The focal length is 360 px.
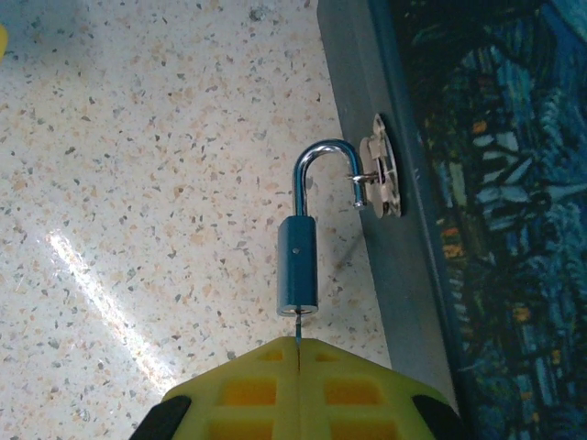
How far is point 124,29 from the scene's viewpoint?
145mm

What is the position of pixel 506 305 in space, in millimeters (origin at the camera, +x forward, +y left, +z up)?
(67, -40, -15)

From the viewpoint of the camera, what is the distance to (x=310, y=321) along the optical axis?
0.141 m

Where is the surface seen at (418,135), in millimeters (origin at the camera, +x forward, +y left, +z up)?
(68, -24, 17)

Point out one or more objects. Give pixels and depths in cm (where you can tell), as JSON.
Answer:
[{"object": "hasp", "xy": [381, 178], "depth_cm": 8.4}, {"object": "blue painted tin", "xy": [486, 182], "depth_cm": 6.7}, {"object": "thin key", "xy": [297, 324]}, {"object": "padlock", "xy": [297, 266], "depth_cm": 9.3}]

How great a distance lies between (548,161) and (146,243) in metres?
0.132

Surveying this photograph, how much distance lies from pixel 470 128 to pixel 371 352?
10.0 cm

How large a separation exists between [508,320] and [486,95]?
0.043 meters

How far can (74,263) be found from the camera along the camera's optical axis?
5.59 inches

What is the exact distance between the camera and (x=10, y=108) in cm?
14.4

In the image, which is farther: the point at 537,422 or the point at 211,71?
the point at 211,71

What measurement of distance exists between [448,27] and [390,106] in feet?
0.060

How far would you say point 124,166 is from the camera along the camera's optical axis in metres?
0.143

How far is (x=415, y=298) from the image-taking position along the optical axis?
8.2 cm

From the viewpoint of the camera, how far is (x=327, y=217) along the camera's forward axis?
142mm

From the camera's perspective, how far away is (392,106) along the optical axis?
2.79 inches

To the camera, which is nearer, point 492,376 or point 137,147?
point 492,376

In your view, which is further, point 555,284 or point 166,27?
point 166,27
